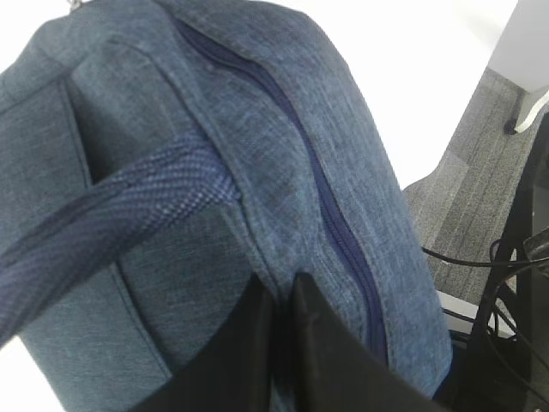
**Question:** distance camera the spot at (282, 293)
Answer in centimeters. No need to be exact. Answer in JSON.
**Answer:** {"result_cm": 10}

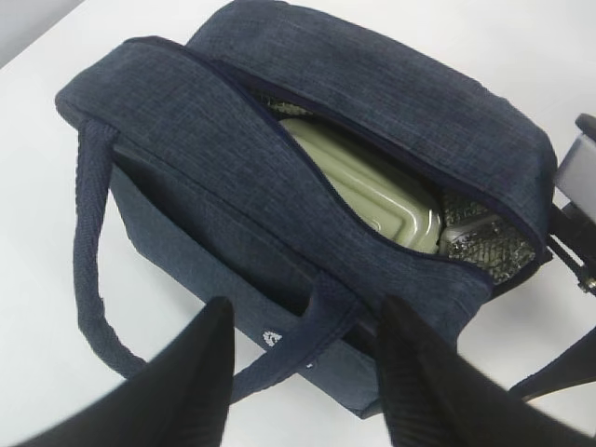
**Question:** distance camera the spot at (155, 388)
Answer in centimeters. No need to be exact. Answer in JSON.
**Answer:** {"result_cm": 8}

